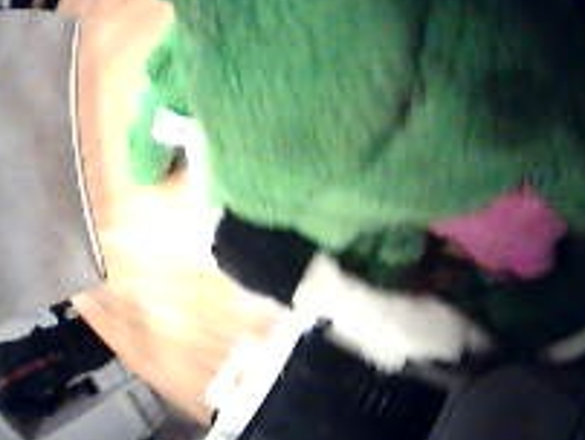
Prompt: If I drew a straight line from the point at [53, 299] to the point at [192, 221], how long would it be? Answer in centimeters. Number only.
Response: 18.1

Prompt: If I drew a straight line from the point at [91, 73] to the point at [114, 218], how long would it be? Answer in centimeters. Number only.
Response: 13.7

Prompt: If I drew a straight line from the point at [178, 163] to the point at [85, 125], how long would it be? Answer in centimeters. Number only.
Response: 14.8

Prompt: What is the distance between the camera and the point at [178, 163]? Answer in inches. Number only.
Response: 3.7

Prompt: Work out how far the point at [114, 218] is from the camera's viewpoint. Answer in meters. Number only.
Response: 0.137

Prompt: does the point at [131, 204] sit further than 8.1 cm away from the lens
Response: yes

